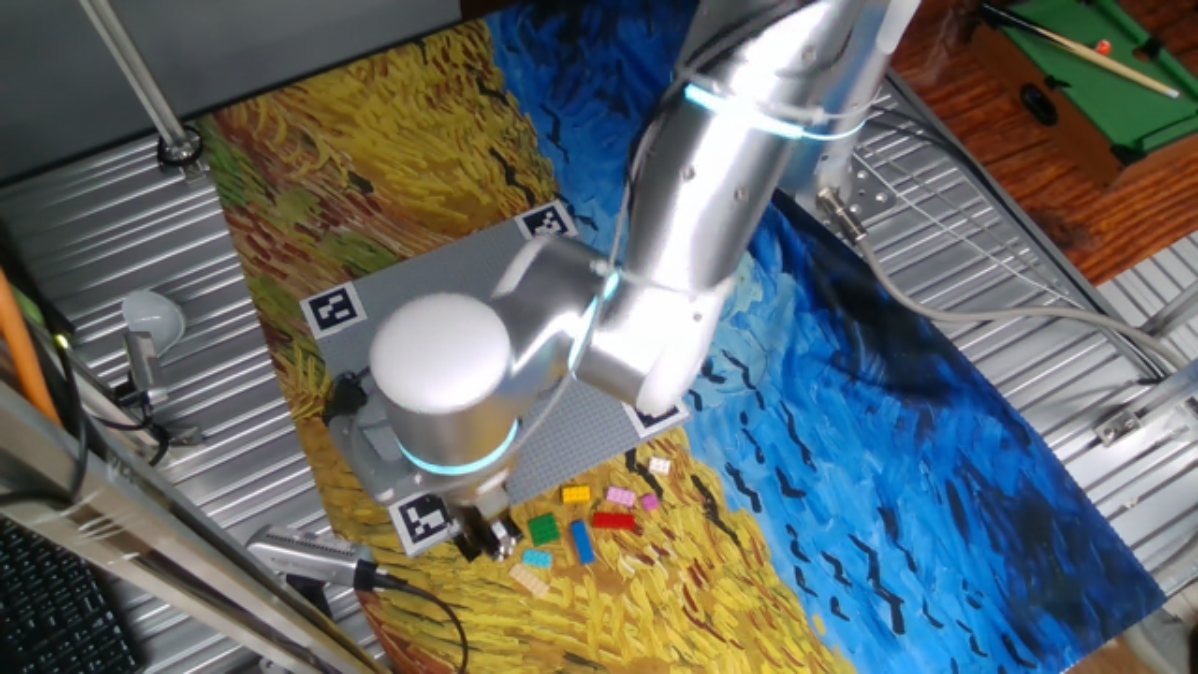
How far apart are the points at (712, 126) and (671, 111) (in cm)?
3.4
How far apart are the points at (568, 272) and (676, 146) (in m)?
0.13
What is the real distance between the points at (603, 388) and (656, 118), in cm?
20.3
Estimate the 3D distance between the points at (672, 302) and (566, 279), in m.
0.08
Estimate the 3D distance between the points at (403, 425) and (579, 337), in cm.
14.2
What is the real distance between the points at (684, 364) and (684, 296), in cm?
5.1
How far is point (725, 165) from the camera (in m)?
0.57
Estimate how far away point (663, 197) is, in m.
0.59
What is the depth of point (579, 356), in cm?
64.9
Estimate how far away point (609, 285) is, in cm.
64.4
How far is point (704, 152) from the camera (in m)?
0.57
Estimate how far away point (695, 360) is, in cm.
63.8
